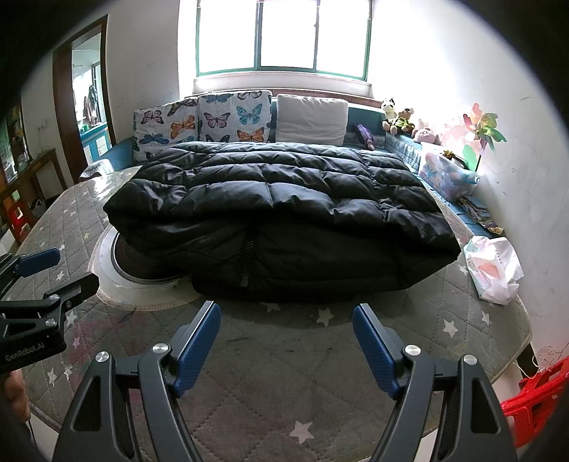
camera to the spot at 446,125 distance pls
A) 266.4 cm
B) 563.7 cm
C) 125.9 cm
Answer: C) 125.9 cm
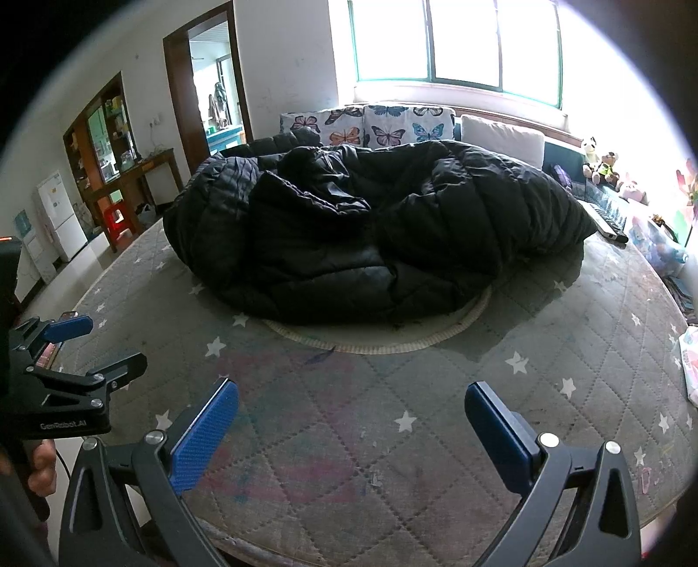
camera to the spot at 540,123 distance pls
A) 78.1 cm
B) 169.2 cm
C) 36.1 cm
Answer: B) 169.2 cm
